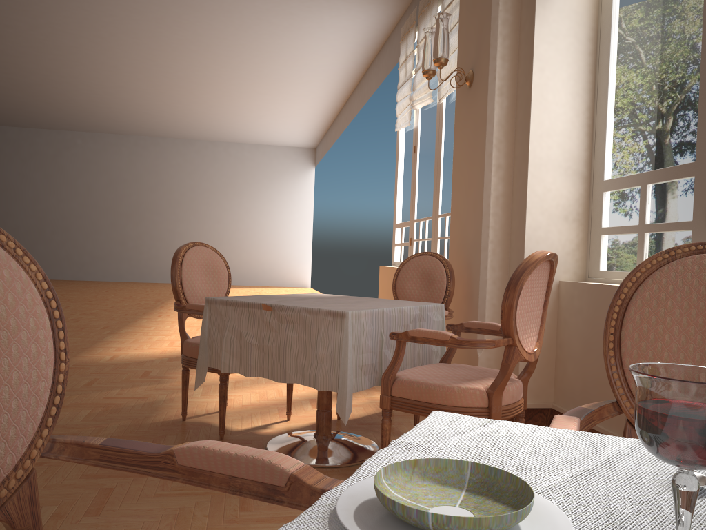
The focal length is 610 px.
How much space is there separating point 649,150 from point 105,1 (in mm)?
7275

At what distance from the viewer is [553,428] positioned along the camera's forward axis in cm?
73

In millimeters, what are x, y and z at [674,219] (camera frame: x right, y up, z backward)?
(1352, 221, -2570)

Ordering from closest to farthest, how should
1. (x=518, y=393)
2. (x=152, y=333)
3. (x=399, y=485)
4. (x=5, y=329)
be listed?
(x=399, y=485) < (x=5, y=329) < (x=518, y=393) < (x=152, y=333)

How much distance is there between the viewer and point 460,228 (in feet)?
12.0

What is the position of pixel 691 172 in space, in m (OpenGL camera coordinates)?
(1.37, 0.40, -2.47)

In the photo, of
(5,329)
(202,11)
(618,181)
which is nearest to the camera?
(5,329)

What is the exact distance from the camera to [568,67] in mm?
3158

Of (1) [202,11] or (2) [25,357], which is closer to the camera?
(2) [25,357]

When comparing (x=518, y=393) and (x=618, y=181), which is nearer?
(x=518, y=393)

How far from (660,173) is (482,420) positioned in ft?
7.61

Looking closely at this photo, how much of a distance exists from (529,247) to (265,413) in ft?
5.50

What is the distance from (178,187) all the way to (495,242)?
14.9m

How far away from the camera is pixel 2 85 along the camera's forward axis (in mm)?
11981

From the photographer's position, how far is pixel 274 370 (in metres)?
2.44

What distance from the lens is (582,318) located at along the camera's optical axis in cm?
295

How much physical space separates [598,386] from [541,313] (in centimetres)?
67

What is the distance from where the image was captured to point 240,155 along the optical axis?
1717 cm

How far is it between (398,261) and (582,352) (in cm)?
428

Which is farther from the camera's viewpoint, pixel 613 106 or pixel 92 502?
pixel 613 106

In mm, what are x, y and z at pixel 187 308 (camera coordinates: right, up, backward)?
(-808, -177, -2979)

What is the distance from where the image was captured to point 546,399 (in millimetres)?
3190

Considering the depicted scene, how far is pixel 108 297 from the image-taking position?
11033mm
